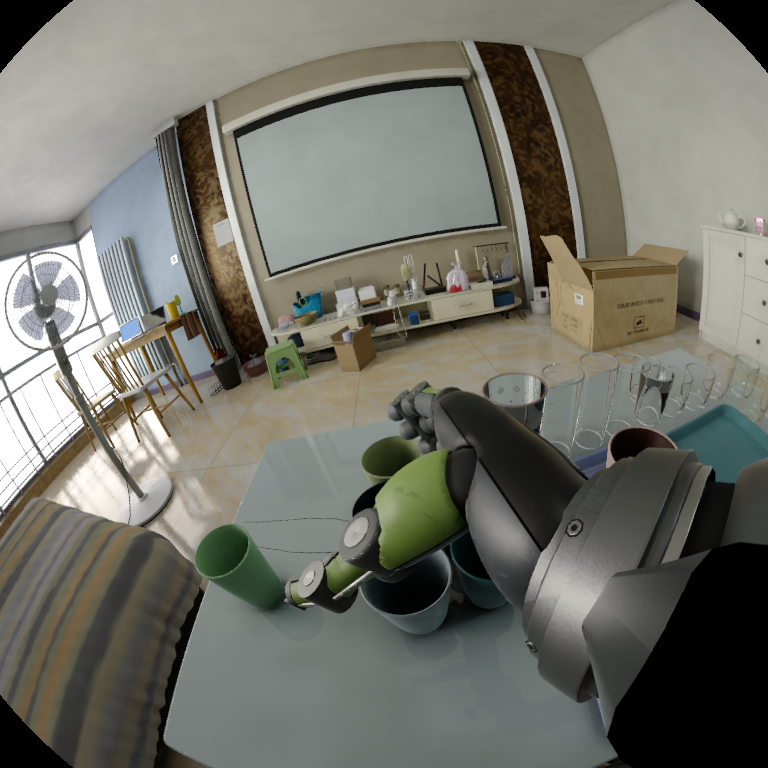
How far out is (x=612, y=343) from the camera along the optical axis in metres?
1.45

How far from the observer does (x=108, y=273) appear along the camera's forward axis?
218.5cm

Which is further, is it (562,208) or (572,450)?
(562,208)

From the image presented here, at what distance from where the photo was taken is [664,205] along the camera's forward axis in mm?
1400

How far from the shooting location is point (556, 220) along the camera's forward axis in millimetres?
2069

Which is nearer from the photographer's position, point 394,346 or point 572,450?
point 572,450

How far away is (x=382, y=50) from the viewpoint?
137.3cm

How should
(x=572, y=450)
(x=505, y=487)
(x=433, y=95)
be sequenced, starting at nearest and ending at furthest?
(x=505, y=487)
(x=572, y=450)
(x=433, y=95)

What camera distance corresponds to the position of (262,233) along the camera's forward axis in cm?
208.3

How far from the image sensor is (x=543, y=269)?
228.0 cm

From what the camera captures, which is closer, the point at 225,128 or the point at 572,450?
the point at 572,450

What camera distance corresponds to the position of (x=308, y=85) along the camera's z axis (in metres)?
1.53

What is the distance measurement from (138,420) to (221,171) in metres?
2.50

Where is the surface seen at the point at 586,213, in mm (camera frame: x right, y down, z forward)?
(1898, -1598, 2015)

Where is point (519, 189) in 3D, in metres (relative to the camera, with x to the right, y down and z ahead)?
(1.139, -1.635, 1.952)

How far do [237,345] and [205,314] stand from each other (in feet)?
1.42

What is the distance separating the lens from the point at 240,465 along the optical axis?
131.3 cm

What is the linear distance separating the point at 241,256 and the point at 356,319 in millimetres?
1187

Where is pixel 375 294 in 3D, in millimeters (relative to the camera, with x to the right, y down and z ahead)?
(-66, -698, 2252)

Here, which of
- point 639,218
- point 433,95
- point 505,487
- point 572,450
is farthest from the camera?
point 639,218

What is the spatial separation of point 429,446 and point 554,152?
3015mm

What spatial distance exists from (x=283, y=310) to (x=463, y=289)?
4.958ft

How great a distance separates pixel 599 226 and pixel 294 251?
283.7 centimetres
